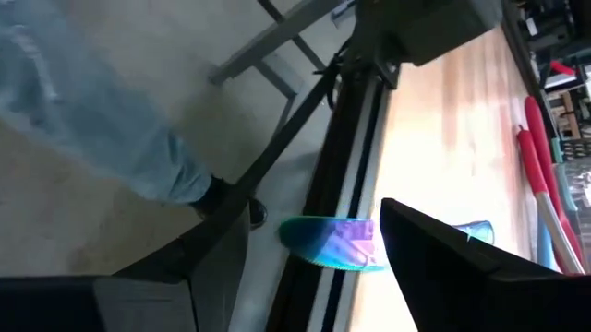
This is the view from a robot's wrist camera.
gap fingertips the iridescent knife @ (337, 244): 1.1 centimetres.
